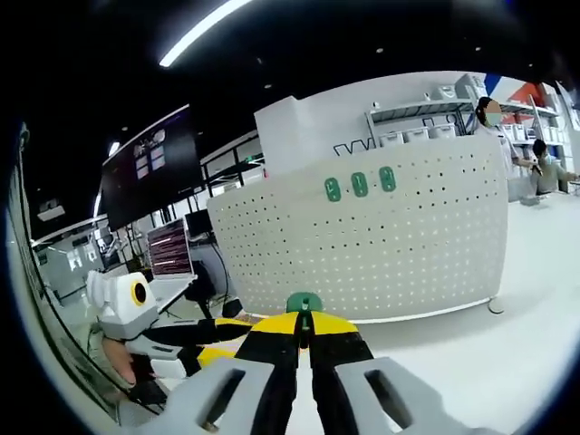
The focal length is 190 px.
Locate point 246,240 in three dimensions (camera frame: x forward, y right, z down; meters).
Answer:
(0.456, -0.130, 0.044)

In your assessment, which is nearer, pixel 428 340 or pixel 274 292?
pixel 428 340

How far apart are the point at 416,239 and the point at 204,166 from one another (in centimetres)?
509.4

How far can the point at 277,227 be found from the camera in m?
0.41

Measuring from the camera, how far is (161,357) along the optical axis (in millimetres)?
103

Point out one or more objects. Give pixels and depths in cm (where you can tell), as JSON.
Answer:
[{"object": "table", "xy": [472, 362]}, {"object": "white pegboard", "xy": [399, 236], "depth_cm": 32.0}, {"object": "green hook assembly", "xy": [304, 302], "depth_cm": 12.4}]

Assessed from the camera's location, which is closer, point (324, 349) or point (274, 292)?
point (324, 349)

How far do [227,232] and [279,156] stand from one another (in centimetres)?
252.0

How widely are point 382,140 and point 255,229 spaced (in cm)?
200.1

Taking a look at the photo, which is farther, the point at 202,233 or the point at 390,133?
the point at 202,233

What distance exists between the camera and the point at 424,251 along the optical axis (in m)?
0.31

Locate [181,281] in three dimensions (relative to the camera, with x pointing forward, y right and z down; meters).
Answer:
(0.635, -0.473, 0.234)

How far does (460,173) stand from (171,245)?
0.95m

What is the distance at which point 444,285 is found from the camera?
301mm

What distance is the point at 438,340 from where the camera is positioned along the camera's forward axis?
25.1 centimetres

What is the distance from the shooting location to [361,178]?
0.32m

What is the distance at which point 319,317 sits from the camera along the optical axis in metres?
0.10

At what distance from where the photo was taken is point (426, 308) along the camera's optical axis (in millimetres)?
328
